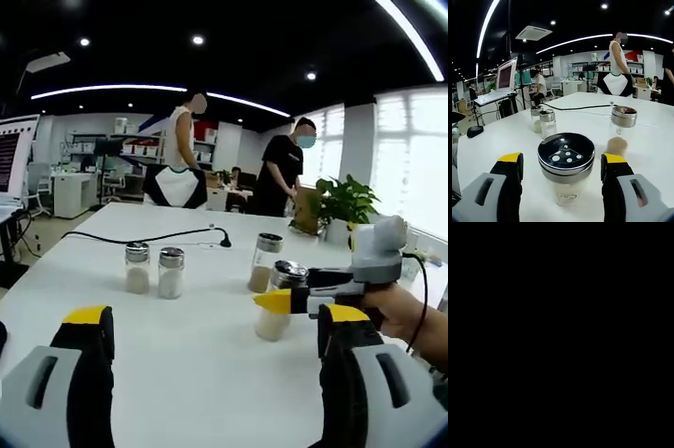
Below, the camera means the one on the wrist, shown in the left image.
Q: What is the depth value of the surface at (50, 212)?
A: ~2419mm
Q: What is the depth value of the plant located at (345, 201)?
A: ~812mm
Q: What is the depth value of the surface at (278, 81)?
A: ~2735mm
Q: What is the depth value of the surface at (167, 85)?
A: ~2830mm
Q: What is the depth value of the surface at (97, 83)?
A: ~2646mm
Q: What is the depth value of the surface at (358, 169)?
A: ~2263mm
